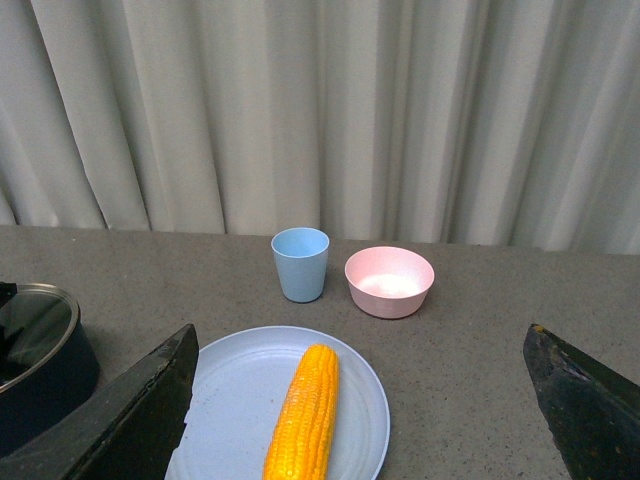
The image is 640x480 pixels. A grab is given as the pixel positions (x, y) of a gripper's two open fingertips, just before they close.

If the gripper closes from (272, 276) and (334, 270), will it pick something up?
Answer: Yes

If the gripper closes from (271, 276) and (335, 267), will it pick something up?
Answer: Yes

